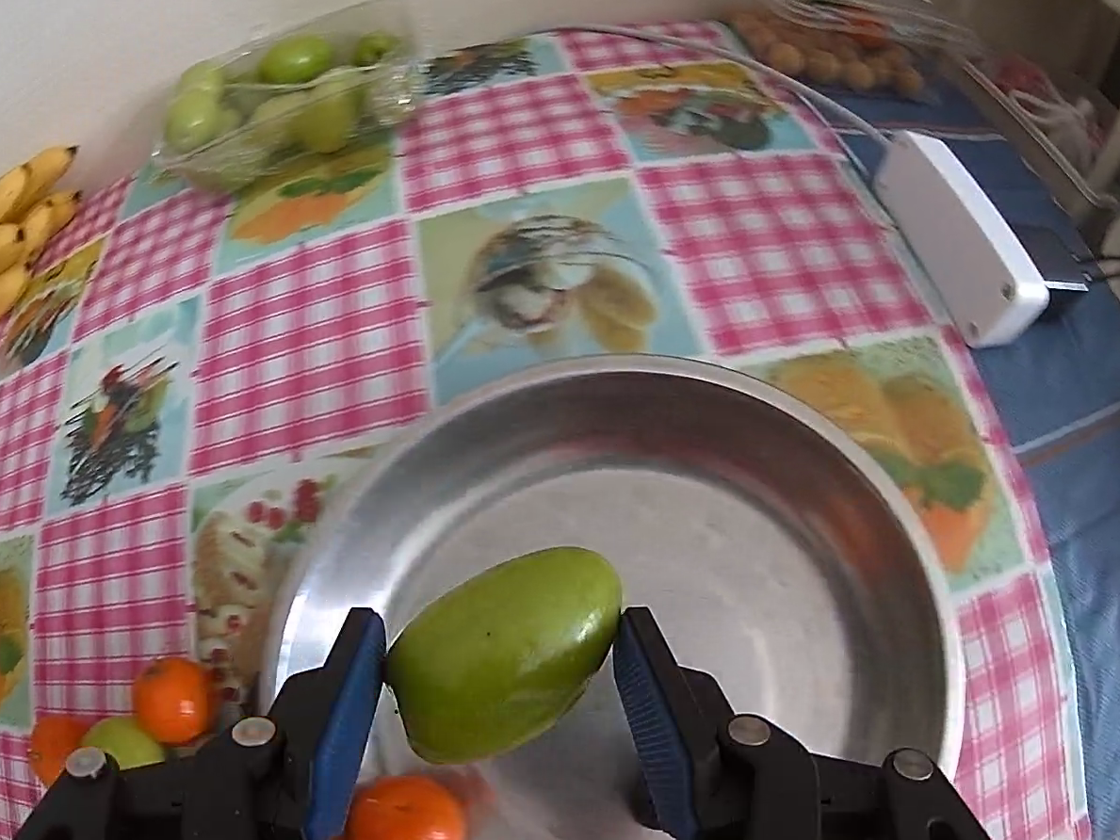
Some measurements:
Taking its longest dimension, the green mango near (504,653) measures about 5 cm.
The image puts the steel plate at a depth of 19 cm.
